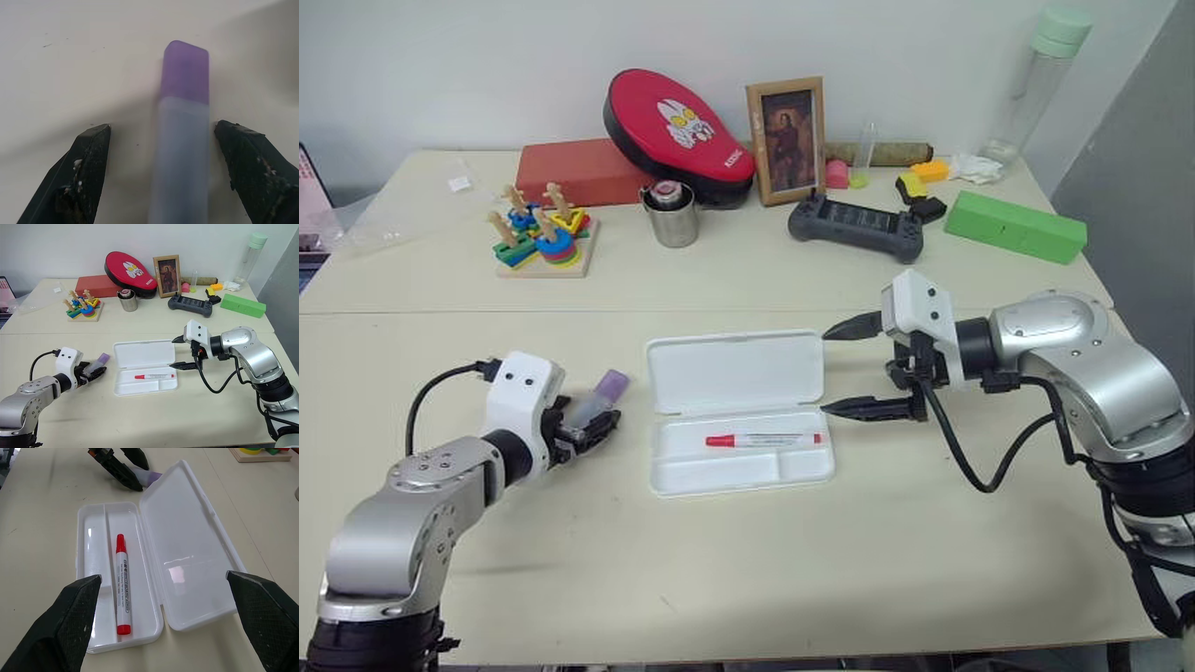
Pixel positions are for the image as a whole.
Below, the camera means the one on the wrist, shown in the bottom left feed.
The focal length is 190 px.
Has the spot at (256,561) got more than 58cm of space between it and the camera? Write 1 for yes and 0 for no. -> 0
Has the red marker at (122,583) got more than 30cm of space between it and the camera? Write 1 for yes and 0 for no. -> 0
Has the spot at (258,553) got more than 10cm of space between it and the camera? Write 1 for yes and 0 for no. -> 1
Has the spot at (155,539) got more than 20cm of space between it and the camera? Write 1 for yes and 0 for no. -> 1
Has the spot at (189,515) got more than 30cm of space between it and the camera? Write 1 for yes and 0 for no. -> 0
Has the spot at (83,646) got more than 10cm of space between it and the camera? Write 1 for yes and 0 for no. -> 0
